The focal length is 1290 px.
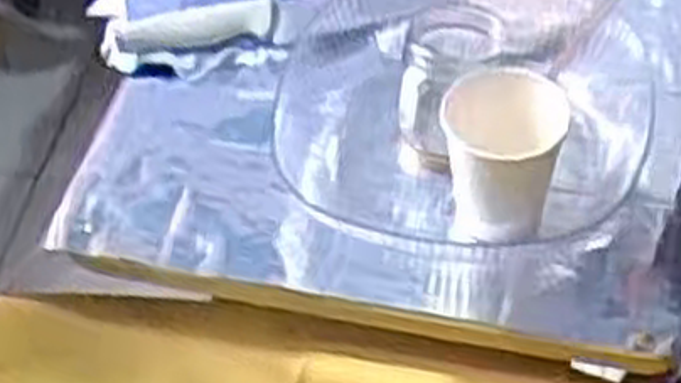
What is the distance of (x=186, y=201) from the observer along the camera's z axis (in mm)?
824

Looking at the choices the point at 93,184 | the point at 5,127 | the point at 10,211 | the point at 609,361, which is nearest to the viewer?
the point at 609,361

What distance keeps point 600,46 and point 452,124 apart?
0.19m

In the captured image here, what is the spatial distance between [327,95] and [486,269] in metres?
0.19

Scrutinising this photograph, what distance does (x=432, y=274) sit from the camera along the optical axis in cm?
76.2

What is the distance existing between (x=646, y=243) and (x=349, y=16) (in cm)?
26.3

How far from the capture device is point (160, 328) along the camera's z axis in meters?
0.81

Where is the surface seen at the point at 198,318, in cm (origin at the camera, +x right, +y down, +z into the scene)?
(-8.9, 7.9, 81.4)

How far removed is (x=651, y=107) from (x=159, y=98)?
33.2 centimetres

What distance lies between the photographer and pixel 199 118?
0.88 metres

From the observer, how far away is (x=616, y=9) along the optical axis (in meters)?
0.89

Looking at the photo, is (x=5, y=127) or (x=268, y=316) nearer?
(x=268, y=316)

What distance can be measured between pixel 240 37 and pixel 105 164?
137 millimetres

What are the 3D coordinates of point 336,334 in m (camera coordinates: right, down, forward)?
(-0.002, 0.086, 0.775)

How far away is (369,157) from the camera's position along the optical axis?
0.82 metres

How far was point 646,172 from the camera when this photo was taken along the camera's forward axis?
2.716ft

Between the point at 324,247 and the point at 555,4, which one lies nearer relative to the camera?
the point at 324,247

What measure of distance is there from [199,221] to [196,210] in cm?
1.0

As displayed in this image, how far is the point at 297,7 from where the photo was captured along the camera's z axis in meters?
0.92

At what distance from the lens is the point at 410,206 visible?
824 mm

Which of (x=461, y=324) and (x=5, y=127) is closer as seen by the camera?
(x=461, y=324)

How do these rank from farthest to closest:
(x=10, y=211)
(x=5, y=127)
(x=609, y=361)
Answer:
(x=5, y=127) → (x=10, y=211) → (x=609, y=361)

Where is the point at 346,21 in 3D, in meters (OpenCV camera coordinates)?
(0.005, -0.118, 0.900)
